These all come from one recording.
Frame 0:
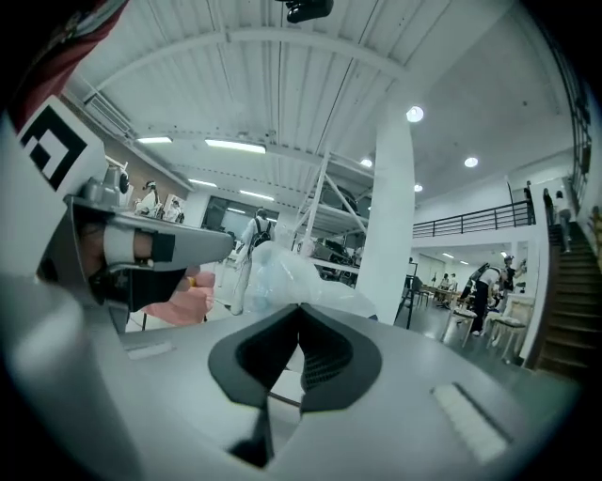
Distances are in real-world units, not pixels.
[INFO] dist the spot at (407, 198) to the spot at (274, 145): 258 centimetres
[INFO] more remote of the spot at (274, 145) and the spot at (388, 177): The spot at (274, 145)
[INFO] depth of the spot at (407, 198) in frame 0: 88 centimetres
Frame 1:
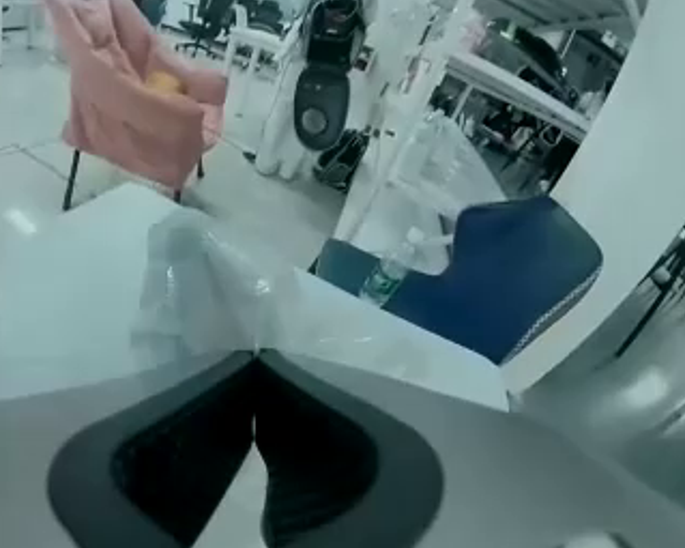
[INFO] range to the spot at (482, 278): 83 centimetres
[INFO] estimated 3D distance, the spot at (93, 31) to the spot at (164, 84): 40 centimetres
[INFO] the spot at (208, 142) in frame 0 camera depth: 208 centimetres
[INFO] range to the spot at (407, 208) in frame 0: 87 centimetres
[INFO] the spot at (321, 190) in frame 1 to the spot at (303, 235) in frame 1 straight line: 57 centimetres
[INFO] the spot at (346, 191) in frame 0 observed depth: 120 centimetres
